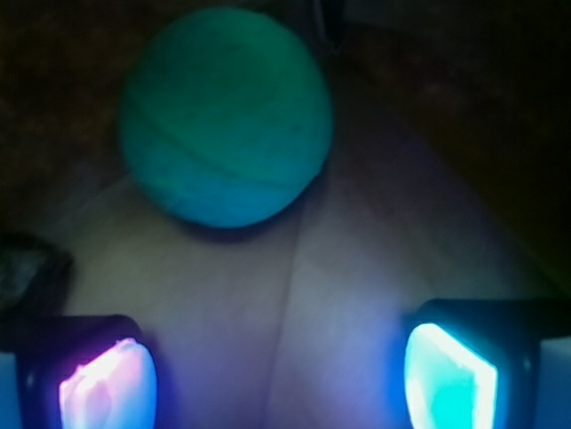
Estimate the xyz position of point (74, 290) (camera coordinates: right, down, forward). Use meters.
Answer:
(-0.049, 0.018, 0.071)

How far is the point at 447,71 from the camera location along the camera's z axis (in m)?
0.08

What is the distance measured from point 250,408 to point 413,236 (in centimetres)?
4.8

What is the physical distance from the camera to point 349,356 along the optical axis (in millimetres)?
64

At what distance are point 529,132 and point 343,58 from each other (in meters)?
0.05

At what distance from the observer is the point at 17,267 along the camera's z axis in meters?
0.06

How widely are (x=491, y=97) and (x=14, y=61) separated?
0.11 metres

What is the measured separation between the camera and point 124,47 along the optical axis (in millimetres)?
69

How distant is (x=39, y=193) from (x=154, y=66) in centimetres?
4.7

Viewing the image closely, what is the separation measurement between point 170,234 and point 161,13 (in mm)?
49

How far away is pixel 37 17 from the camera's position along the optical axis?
0.195 feet

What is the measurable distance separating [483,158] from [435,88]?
20mm

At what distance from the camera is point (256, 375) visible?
63mm

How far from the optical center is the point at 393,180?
0.08 m

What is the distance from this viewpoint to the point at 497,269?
0.224ft

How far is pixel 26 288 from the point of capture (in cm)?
5.9

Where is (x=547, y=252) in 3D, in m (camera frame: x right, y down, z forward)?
(0.056, 0.008, 0.069)

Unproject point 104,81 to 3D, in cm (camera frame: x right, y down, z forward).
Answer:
(-4.2, -3.1, 7.2)
